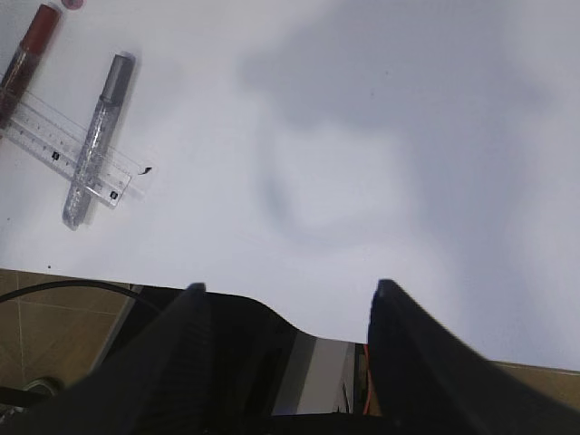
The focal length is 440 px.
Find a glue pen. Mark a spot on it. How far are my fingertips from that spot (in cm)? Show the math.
Where the fingertips would meet: pixel (287, 293), depth: about 12.1 cm
Glue pen: pixel (110, 103), depth: about 30.4 cm
Forward = object depth - fingertip depth = 30.4 - 12.1 = 18.3 cm
Right of the fingertips: about -12.2 cm
Down from the fingertips: about -9.1 cm
Total distance = sqrt(forward^2 + right^2 + down^2) = sqrt(18.3^2 + (-12.2)^2 + (-9.1)^2) = 23.8 cm
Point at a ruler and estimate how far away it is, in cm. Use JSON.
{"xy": [37, 127], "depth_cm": 32.3}
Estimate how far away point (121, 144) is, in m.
0.320
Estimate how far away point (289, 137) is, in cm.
30.1
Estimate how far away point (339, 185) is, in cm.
30.1
